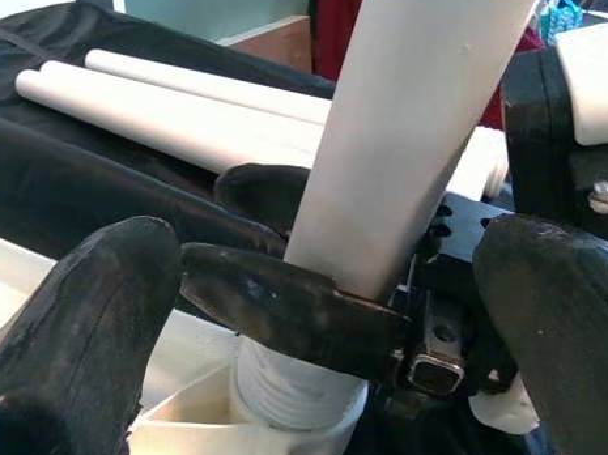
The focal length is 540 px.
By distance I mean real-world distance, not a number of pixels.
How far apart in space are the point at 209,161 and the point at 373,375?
0.239 metres

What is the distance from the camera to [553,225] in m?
0.088

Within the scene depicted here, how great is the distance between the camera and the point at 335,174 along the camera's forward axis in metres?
0.136

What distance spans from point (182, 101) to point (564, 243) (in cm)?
36.2

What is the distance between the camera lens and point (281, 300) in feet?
0.467

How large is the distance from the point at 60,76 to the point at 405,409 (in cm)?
41.1

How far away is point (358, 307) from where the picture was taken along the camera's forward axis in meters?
0.143

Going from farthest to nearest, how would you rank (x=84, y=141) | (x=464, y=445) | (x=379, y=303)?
(x=84, y=141) > (x=464, y=445) > (x=379, y=303)

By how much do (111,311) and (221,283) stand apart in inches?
2.97

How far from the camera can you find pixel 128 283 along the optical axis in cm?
7.6

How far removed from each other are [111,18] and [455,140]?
627 mm

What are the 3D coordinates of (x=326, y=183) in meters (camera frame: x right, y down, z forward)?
(0.006, -0.012, 0.139)

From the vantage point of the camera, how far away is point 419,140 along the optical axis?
0.407 feet

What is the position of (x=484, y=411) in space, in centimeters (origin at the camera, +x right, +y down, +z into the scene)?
(5.3, 5.4, 15.7)

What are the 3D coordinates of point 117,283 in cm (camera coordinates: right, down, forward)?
(-2.6, 0.8, 7.3)

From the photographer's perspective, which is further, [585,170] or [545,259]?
[585,170]

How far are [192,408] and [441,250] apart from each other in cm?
11.5

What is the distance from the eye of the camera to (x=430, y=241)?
0.492 ft

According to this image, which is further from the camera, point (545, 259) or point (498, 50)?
point (498, 50)

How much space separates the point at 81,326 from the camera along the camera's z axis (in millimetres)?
64

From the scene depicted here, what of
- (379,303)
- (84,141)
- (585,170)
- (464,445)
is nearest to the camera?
(585,170)

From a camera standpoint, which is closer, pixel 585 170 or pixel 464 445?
pixel 585 170

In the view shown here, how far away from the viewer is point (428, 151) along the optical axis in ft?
0.413
